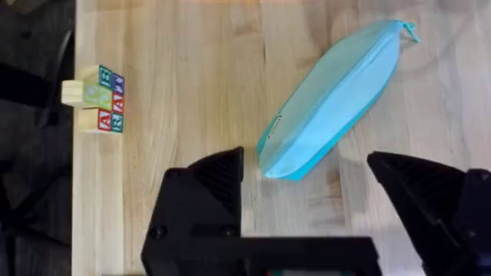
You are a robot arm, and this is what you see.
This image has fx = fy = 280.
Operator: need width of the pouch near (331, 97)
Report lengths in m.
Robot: 0.086 metres.
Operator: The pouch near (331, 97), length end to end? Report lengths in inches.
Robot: 9.1 inches.
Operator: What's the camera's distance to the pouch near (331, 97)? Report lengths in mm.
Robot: 291 millimetres.
